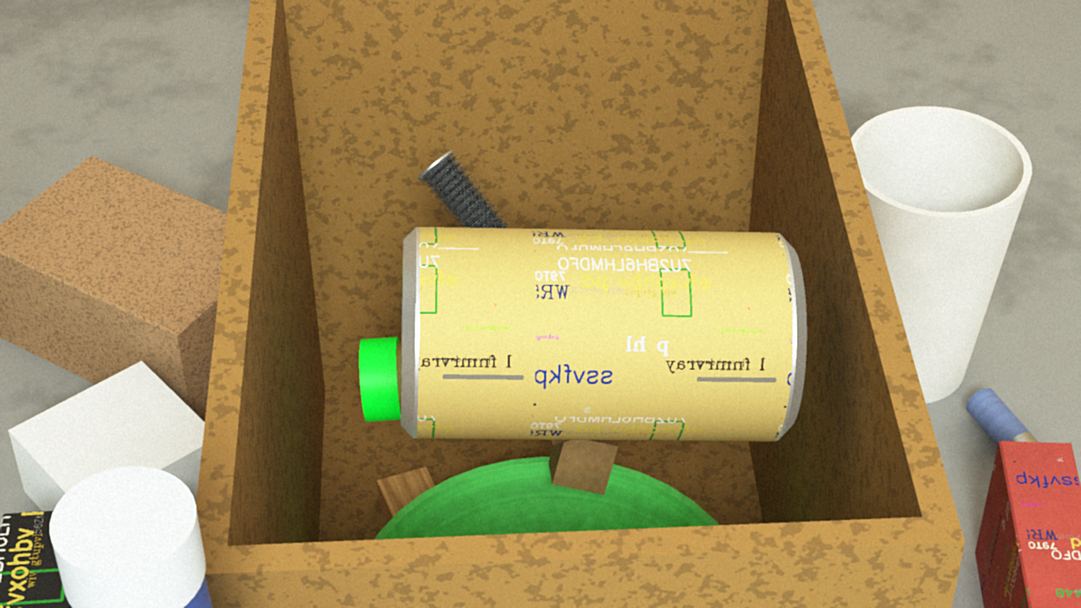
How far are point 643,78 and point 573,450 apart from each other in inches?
5.76

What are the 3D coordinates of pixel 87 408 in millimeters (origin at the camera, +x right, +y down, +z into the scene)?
(-186, 43, 809)

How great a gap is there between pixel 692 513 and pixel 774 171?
135 millimetres

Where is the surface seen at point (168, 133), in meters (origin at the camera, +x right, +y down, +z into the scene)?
(-0.191, -0.088, 1.011)

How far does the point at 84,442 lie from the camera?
0.79m

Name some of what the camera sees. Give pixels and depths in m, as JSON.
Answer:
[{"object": "cup", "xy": [942, 246], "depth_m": 0.788}, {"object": "cube", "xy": [583, 464], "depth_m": 0.749}]

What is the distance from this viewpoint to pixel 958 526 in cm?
51.3

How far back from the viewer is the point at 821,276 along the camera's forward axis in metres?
0.65

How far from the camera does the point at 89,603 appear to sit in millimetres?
404

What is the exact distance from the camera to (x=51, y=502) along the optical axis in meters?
0.80

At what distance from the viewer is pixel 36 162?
99.3 cm

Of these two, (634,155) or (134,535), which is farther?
(634,155)

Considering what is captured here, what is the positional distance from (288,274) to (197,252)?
0.500 feet

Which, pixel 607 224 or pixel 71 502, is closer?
pixel 71 502

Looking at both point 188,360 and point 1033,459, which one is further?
point 188,360

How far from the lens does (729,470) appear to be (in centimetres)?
82.6

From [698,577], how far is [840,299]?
5.45 inches

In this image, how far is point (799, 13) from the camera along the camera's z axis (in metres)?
0.69
